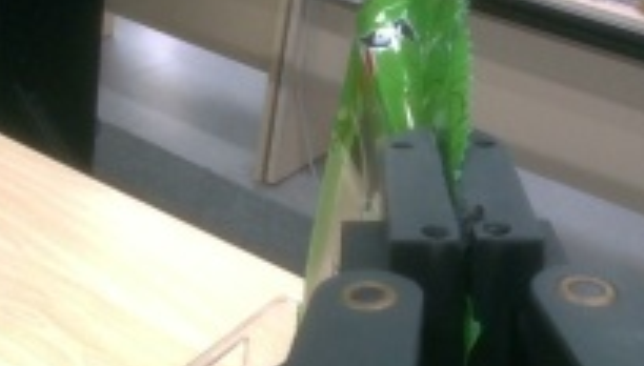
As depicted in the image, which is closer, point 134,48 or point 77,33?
point 77,33

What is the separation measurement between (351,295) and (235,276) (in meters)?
0.502

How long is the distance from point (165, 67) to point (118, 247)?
6.818 feet

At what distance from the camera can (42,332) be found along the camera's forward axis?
481 millimetres

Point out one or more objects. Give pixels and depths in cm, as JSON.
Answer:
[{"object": "green packet", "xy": [411, 58], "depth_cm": 14.2}]

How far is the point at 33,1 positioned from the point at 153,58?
1.174 meters

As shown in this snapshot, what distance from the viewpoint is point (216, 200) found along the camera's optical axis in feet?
5.951

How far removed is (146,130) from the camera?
2092 millimetres

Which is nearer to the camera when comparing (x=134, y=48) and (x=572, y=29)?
(x=572, y=29)

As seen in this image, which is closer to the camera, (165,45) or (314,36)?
(314,36)

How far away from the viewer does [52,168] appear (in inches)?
26.18

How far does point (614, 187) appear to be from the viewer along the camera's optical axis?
147.1 cm

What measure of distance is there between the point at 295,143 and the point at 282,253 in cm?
38.4

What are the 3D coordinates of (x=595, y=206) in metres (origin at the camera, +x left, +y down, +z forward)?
(-0.877, 0.076, 2.147)

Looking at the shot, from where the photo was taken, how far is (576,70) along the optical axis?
4.652 feet

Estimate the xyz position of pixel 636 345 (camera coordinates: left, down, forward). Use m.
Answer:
(-0.029, 0.015, 0.062)

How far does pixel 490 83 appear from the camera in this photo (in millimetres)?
1521

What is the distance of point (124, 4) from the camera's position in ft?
6.429
